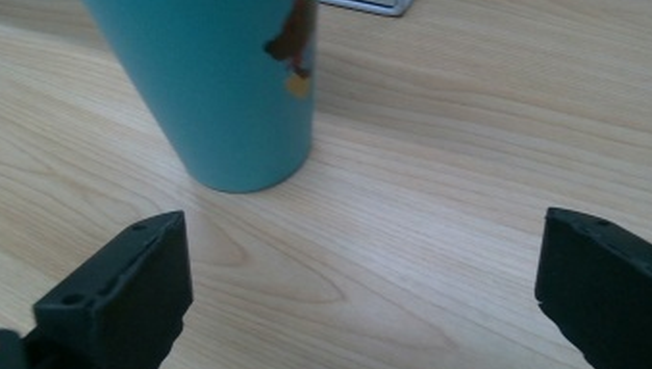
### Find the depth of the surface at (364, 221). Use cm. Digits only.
16.6

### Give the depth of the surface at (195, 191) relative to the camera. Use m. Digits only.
0.179

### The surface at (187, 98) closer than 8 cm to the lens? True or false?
false

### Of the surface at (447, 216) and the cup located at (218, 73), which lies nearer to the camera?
cup located at (218, 73)

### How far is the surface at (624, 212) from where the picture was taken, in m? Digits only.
0.165

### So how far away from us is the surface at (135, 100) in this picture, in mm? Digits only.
216

